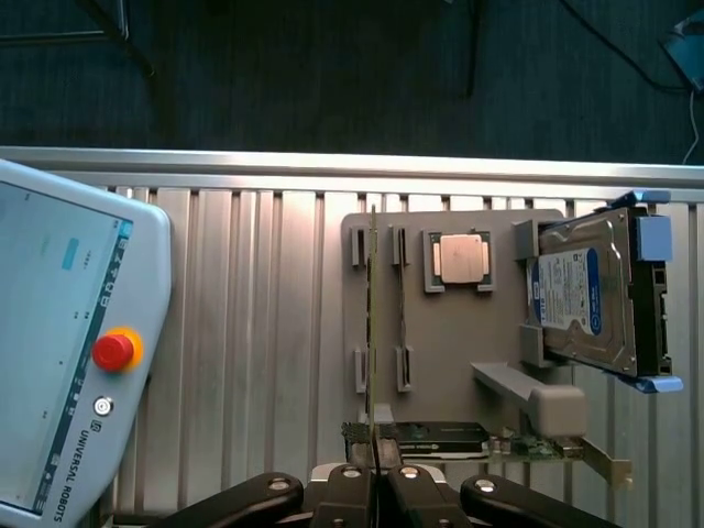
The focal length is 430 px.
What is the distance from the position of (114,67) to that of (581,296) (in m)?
1.425

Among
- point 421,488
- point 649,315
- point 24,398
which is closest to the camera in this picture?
point 421,488

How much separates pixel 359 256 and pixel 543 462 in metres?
0.259

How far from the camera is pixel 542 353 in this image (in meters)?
0.361

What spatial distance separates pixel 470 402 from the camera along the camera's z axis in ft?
1.293

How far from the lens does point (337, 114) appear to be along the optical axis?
49.70 inches

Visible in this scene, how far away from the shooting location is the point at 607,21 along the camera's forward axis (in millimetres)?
1316

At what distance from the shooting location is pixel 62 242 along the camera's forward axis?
14.63 inches

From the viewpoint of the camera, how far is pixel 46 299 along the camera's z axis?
371mm

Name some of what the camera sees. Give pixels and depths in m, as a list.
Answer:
- bench (254,331): 0.404 m
- grey holder (462,331): 0.398 m

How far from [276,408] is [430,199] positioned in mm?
243

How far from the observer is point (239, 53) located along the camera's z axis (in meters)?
1.269

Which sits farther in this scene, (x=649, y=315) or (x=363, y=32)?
(x=363, y=32)

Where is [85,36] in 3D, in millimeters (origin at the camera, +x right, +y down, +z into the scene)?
(-713, -624, 1149)

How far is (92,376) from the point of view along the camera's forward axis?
36.5 cm

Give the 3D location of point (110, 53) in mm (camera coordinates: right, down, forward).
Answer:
(-711, -638, 1266)

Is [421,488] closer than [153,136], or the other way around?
[421,488]

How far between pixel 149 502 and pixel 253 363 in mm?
158
